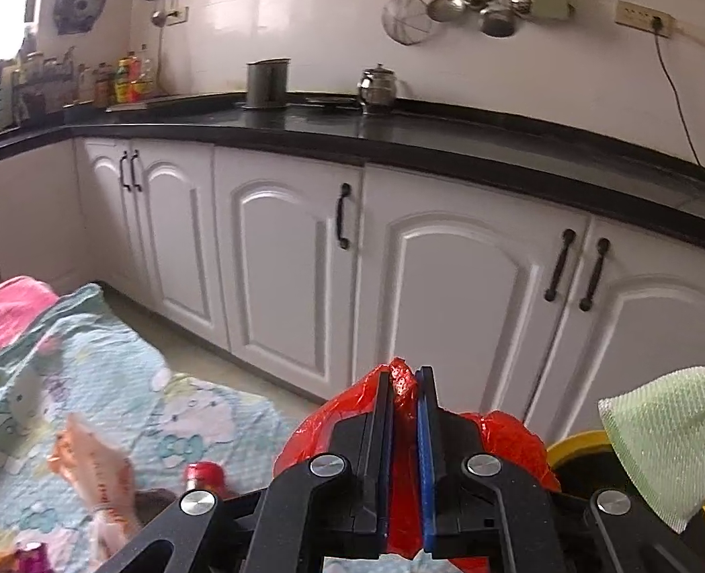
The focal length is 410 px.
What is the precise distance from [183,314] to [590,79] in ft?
4.510

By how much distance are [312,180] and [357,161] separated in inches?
4.25

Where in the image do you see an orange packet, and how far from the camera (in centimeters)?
(95, 479), 22.4 centimeters

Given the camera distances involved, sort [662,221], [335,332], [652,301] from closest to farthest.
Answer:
[662,221] < [652,301] < [335,332]

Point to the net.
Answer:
(703, 424)

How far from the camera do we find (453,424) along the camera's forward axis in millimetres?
95

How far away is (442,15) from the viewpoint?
0.986m

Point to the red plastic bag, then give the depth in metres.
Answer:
[400, 506], 0.096 metres

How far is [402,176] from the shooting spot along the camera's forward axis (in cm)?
68.4

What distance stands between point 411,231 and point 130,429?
0.548m

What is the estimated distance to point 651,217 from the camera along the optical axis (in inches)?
18.66

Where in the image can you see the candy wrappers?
[13,563]

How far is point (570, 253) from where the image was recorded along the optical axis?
584 millimetres

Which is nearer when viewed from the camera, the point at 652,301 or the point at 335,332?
the point at 652,301

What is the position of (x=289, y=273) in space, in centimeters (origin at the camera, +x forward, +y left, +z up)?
(91.1, 13.8, 2.9)

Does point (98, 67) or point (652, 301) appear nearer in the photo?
point (652, 301)

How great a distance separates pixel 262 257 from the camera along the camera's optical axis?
0.934 metres

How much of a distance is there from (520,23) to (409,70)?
0.367m

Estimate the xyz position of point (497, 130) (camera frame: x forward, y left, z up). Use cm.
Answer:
(93.5, -35.3, 39.0)

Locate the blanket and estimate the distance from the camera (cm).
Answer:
(185,418), 34.6 cm

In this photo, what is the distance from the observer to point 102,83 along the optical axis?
1.537m

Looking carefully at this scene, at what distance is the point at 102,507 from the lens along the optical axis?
21.5 cm
